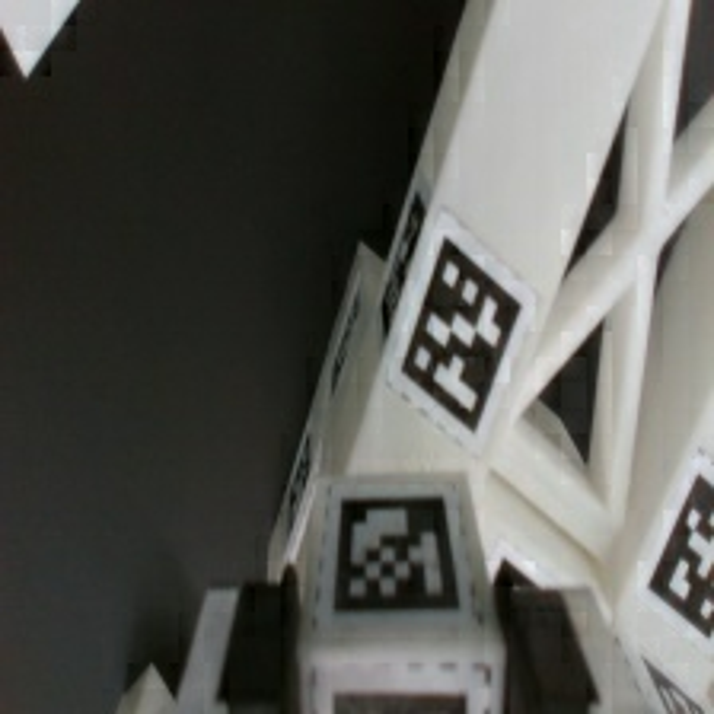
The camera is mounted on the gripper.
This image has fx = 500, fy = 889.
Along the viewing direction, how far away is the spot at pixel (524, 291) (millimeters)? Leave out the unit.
115
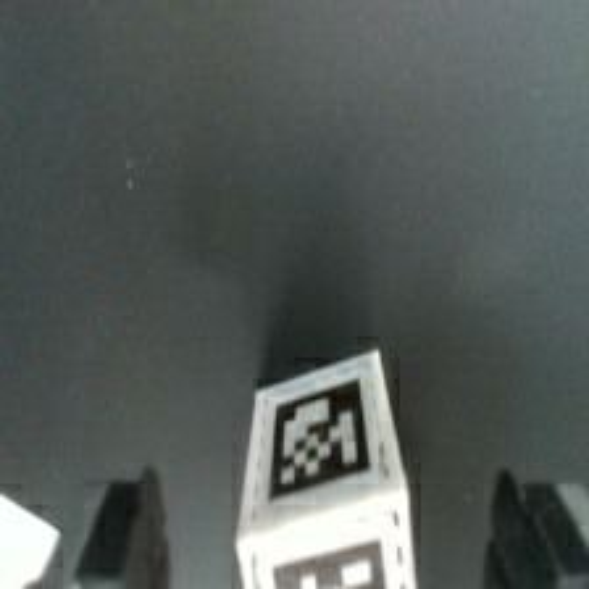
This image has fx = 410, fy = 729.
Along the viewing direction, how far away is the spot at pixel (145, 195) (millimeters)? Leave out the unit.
96
